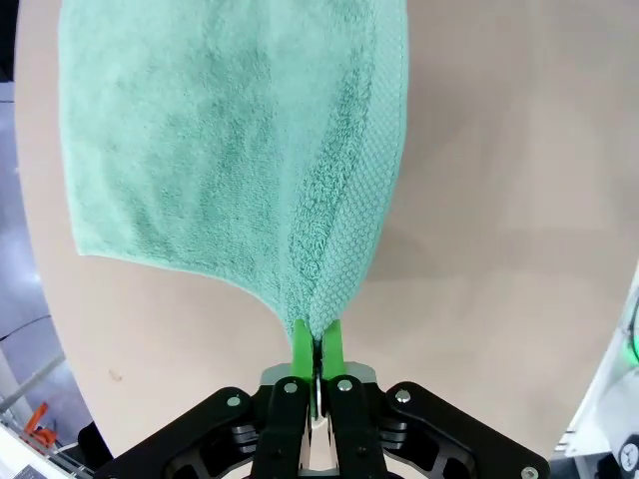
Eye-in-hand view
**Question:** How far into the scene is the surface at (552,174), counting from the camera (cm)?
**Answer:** 19.7 cm

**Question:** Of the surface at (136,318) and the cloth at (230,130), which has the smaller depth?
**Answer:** the cloth at (230,130)

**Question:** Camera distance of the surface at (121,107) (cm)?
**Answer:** 24.6 cm

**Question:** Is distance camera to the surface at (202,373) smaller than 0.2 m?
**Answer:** no

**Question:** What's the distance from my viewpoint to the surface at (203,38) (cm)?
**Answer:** 21.5 cm

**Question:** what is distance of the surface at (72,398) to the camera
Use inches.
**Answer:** 80.2 in

